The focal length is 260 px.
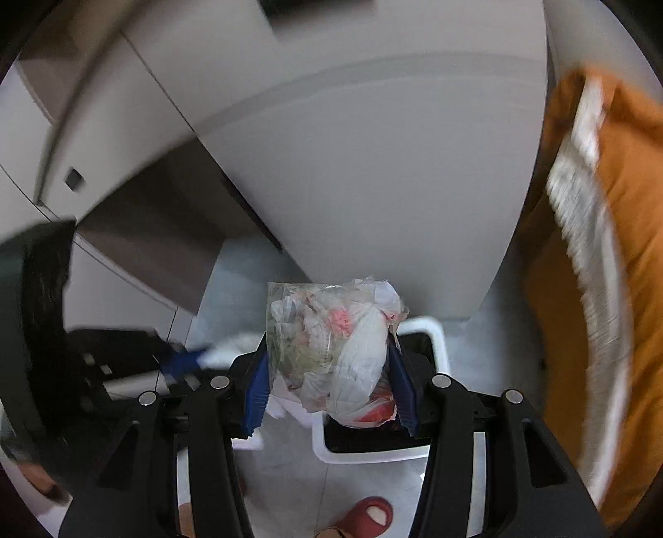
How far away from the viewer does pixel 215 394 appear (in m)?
0.068

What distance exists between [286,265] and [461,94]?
801 millimetres

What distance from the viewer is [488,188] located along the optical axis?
0.715 feet

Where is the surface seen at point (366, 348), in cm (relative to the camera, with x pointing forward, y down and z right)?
(8.8, 2.7, 1.3)

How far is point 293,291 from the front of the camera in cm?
10.8

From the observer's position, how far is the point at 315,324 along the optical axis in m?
0.096

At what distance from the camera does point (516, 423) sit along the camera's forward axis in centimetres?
4.9

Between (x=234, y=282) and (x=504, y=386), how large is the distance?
0.957 metres

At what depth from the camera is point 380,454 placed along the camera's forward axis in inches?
11.13

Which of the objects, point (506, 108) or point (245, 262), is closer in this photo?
point (506, 108)

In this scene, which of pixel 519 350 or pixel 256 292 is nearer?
pixel 519 350

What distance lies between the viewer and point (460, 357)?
571 mm

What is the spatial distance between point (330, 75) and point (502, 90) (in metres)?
0.136

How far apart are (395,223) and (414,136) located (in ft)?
0.400

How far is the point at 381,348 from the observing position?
8.9 centimetres

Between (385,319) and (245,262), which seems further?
(245,262)

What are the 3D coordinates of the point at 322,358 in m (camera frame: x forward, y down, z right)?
(0.088, 0.031, -0.003)
